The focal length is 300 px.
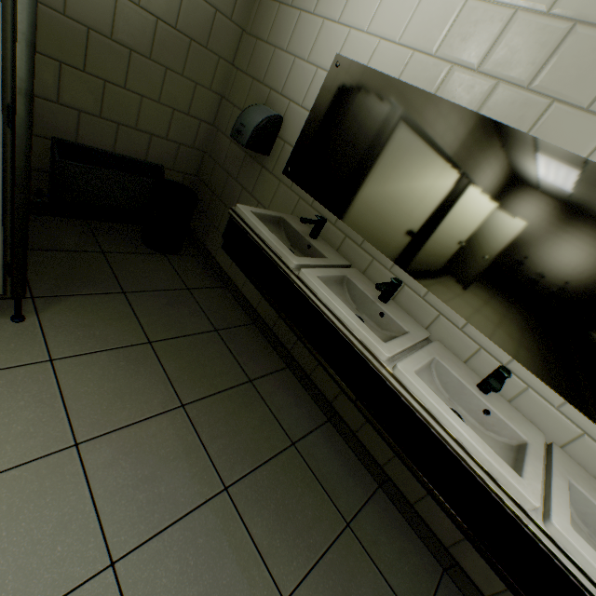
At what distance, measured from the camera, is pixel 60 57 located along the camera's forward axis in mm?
1896

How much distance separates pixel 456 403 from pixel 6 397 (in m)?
2.05

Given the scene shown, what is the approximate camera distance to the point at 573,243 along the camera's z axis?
1248mm

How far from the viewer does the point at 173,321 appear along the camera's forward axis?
7.11 ft

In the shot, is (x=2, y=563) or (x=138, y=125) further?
(x=138, y=125)

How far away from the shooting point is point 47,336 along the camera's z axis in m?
1.64

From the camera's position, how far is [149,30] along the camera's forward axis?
6.77 feet

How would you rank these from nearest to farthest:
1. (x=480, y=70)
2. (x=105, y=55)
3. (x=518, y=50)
(x=518, y=50) → (x=480, y=70) → (x=105, y=55)

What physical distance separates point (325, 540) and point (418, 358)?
41.4 inches

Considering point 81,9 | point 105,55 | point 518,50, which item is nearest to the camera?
point 518,50

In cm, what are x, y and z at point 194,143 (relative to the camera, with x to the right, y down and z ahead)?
(-96, -143, 276)

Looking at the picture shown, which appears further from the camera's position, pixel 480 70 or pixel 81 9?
pixel 81 9

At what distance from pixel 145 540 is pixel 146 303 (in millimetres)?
1452

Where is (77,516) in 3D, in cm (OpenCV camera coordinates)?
(-85, 84, 115)

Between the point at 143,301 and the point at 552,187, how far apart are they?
2451 millimetres

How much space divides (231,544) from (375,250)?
1.66 m

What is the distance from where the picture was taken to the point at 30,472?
3.89ft

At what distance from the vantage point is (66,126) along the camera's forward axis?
2131 mm

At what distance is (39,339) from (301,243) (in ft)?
5.13

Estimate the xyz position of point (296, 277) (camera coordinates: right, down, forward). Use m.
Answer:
(-0.01, -0.10, 1.49)

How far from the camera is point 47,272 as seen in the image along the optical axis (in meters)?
1.98

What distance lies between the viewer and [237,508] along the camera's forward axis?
4.69ft

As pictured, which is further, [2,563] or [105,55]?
[105,55]
